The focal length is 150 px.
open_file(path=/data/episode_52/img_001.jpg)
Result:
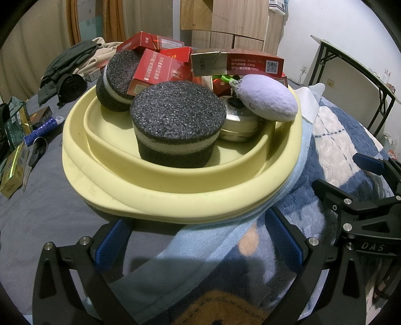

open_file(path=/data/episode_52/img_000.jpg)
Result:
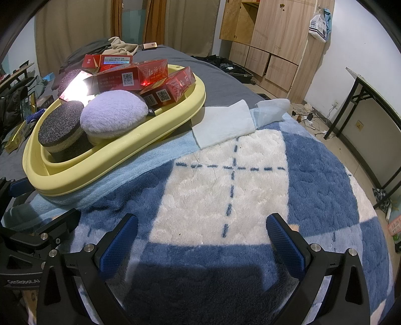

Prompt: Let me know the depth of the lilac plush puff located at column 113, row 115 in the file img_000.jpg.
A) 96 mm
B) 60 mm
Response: A)

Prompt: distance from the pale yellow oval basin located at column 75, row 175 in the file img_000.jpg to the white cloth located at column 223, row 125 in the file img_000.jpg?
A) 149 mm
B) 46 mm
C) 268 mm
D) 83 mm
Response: A)

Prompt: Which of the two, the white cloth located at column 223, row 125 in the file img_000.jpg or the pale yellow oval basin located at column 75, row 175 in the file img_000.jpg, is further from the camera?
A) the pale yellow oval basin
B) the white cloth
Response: B)

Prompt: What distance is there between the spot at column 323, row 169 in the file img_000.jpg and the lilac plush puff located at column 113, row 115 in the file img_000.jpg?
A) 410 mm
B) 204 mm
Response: B)

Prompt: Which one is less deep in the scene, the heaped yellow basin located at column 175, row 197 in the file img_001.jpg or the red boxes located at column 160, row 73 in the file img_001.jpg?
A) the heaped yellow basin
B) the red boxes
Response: A)

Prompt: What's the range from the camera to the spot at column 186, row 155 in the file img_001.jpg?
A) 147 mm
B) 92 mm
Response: B)

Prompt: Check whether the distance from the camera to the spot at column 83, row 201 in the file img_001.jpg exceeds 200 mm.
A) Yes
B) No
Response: B)

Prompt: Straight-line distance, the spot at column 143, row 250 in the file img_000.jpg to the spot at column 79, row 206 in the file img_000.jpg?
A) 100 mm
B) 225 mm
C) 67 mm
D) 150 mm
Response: C)

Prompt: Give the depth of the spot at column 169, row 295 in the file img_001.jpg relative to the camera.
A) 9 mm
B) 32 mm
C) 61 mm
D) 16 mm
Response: C)

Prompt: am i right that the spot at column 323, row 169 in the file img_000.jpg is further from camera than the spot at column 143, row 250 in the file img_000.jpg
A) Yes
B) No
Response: A)

